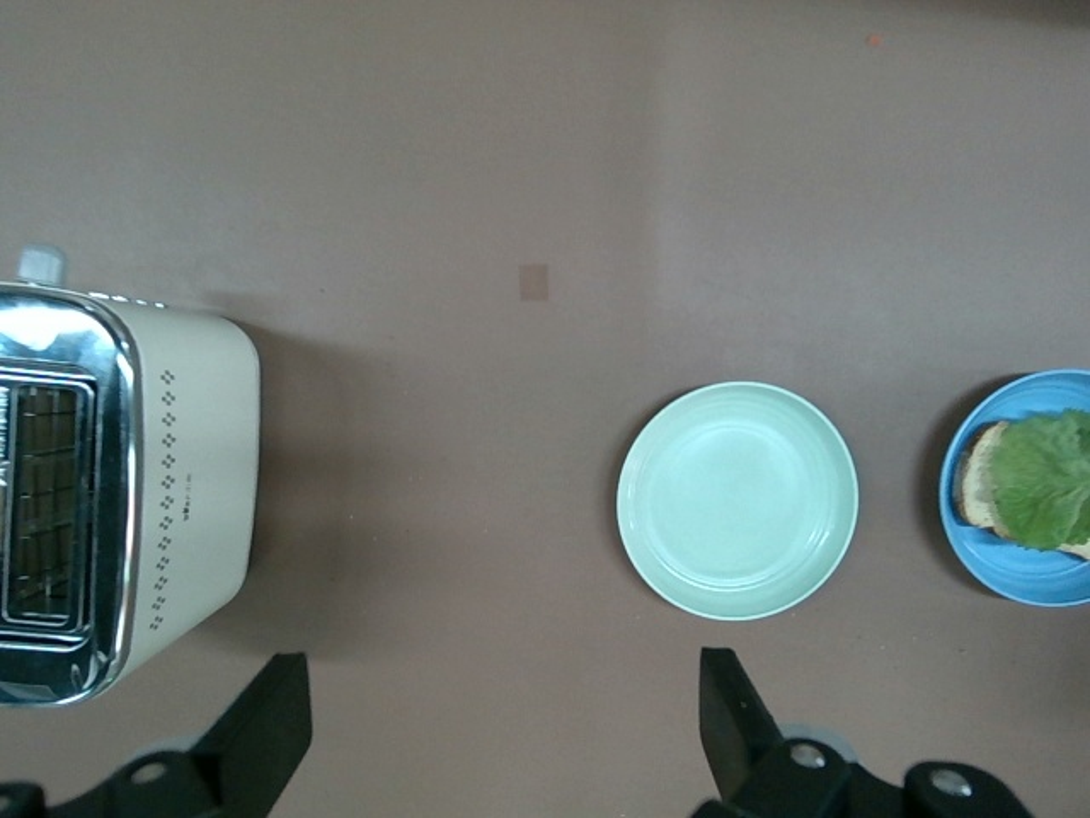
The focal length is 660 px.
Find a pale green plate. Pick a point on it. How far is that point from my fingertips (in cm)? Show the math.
Where the fingertips would meet: at (509, 666), depth ≈ 16.4 cm
Pale green plate: at (740, 486), depth ≈ 55.4 cm
Forward = object depth - fingertip depth = 55.4 - 16.4 = 39.0 cm
Right of the fingertips ≈ 17.0 cm
Down from the fingertips ≈ -0.3 cm
Distance = √(forward² + right² + down²) = √(39.0² + 17.0² + (-0.3)²) = 42.5 cm
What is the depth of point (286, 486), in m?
0.559
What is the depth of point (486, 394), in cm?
55.5
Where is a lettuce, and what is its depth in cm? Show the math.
Pixel: (1039, 469)
Edge pixels: (1039, 416), (1039, 547)
Size in the image = 547 - 416 = 131 px
True size ≈ 10.5 cm
Distance from the camera = focal length × true size / size in the image = 660 × 10.5 / 131 = 52.9 cm
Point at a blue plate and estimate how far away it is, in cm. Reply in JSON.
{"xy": [1034, 578], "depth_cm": 55.3}
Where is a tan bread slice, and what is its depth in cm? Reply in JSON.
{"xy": [975, 501], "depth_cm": 54.4}
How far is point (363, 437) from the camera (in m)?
0.557
